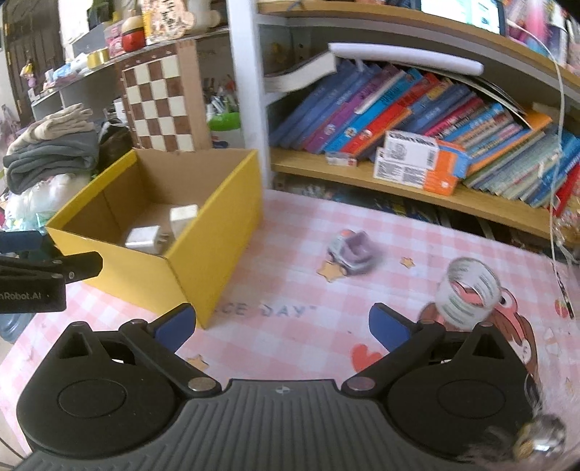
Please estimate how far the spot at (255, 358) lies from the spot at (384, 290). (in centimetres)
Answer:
17.7 cm
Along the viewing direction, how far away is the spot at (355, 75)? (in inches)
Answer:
15.4 in
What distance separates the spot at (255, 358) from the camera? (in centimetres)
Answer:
26.3 cm
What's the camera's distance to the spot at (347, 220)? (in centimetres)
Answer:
42.2 cm
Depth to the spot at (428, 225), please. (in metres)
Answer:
0.405 m
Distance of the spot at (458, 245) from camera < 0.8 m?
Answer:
yes
